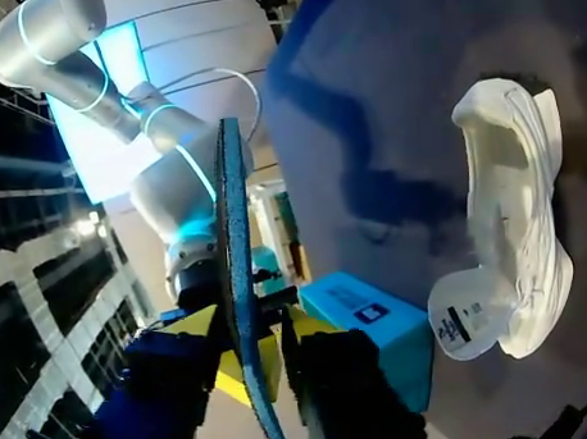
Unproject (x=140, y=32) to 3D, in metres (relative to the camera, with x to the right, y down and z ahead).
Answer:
(-1.193, -1.530, 1.552)

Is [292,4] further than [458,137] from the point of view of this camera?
Yes

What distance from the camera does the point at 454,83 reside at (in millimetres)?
249

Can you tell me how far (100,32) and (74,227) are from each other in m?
6.58

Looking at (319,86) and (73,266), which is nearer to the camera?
(319,86)

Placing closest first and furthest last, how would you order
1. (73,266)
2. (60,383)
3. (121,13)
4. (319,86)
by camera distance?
1. (319,86)
2. (121,13)
3. (60,383)
4. (73,266)

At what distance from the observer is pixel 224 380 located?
13.4 cm

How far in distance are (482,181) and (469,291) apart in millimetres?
94

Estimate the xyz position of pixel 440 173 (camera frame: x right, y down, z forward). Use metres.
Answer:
(0.203, -0.059, 0.330)

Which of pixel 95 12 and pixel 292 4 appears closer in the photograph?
pixel 95 12

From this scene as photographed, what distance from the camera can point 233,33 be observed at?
6.022 ft

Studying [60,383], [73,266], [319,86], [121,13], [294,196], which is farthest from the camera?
[73,266]

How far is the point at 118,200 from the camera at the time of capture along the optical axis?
1.87 metres

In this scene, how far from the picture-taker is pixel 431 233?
1.256 ft

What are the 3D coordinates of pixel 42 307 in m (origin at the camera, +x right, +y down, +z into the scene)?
(-4.396, 1.736, 3.118)

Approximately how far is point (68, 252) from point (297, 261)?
5.45 m

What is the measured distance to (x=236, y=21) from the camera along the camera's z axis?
71.39 inches

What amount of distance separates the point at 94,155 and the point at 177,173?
57.49 inches

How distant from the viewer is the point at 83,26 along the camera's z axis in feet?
0.62

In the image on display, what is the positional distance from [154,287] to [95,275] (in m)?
4.55

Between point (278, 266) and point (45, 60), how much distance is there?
1.81 meters

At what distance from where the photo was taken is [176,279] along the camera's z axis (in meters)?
0.28

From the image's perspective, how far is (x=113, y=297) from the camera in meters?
5.57
